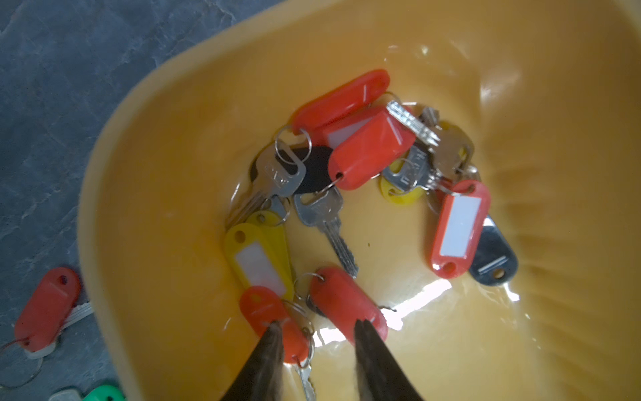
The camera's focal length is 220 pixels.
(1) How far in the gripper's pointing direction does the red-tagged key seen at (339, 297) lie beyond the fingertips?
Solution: roughly 0.8 inches
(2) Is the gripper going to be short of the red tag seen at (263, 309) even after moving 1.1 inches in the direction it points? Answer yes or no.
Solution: no
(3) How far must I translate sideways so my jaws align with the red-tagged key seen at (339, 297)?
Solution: 0.4 inches to the right
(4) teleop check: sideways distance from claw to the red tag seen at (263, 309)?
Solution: 1.1 inches to the left
